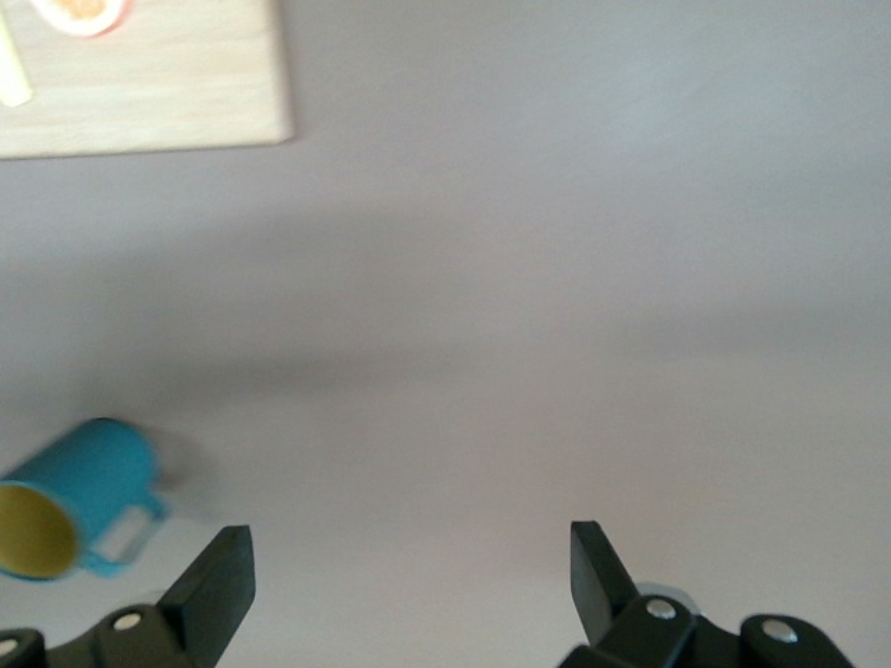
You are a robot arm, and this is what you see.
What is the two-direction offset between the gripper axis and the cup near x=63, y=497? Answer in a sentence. The sideways and vertical offset from the gripper's axis to the cup near x=63, y=497 is 242mm to the left and 68mm down.
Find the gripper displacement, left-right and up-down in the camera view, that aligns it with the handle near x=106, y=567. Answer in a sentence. The move is 244mm to the left and 140mm down.
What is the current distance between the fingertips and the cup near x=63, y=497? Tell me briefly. About 312mm from the cup near x=63, y=497.
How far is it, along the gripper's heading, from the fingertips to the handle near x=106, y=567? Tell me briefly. Roughly 223mm ahead of the tips.
